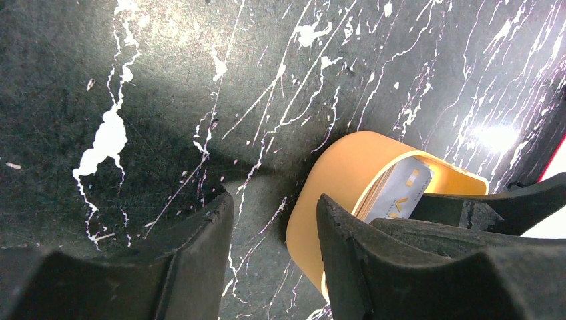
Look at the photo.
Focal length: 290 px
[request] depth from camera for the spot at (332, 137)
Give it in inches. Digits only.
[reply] 6.8
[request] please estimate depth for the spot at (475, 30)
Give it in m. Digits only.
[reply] 0.212
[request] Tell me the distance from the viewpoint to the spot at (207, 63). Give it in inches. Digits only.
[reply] 4.6
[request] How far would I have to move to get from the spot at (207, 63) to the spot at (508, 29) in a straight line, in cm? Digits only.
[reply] 26.2
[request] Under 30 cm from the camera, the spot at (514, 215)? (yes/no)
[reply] yes
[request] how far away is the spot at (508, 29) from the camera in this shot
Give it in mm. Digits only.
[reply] 237
